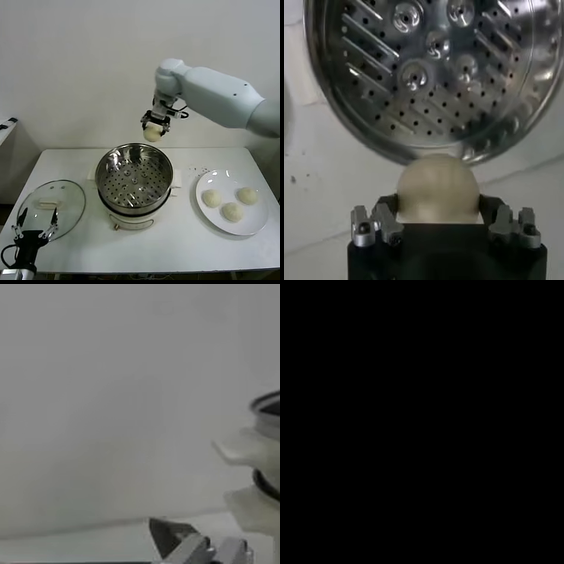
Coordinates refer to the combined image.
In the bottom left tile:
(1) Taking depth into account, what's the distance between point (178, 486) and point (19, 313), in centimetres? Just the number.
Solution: 40.2
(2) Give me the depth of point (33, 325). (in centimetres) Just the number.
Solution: 64.6
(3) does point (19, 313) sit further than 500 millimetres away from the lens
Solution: Yes.
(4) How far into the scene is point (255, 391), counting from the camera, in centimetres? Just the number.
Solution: 70.1
